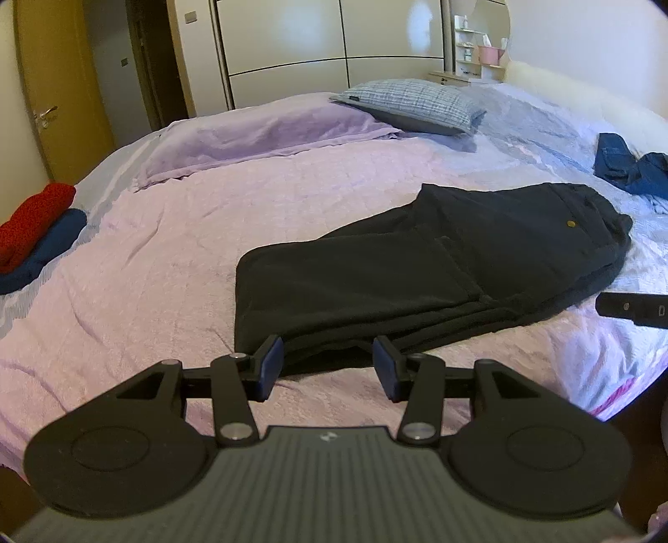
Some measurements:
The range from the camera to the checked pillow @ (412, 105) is 75 cm.
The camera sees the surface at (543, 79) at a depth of 104 cm.
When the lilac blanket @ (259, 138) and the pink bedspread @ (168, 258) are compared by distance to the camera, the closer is the pink bedspread.
